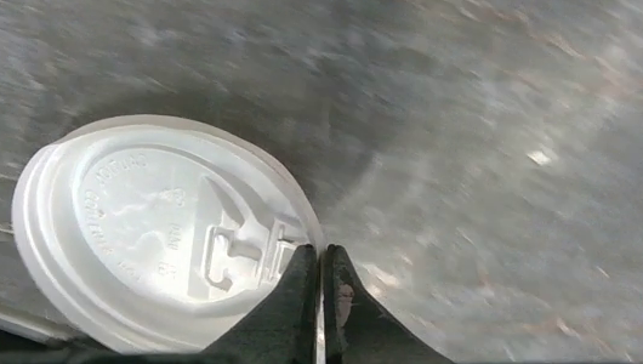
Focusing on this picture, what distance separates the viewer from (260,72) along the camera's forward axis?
133 mm

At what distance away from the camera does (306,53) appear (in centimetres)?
12.9

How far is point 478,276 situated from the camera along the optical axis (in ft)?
0.583

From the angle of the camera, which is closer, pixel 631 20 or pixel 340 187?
pixel 631 20

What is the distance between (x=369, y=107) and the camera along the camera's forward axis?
138mm

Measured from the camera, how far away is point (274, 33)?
126 millimetres

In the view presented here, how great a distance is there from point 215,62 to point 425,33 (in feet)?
0.170

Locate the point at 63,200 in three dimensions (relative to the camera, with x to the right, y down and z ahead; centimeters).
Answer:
(-7.6, 0.6, 15.6)

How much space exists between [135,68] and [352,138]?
0.194 feet

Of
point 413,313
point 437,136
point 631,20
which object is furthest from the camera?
point 413,313

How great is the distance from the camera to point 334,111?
139 mm

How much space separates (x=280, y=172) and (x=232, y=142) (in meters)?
0.017

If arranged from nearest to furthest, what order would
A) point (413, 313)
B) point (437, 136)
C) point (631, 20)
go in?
point (631, 20)
point (437, 136)
point (413, 313)

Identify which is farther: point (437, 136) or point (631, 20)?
point (437, 136)

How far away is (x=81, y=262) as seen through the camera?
0.166 metres

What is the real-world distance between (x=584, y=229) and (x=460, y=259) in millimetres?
39

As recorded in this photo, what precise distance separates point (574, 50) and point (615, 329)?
12.1cm

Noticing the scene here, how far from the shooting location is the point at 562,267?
17.4 centimetres

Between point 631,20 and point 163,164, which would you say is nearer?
point 631,20

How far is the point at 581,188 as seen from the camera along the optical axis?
0.502ft

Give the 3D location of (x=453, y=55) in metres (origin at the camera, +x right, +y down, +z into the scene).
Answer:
(0.032, -0.031, 0.128)

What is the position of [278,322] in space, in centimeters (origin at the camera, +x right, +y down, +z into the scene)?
(-0.8, 2.5, 9.1)

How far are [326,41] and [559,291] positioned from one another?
122 mm
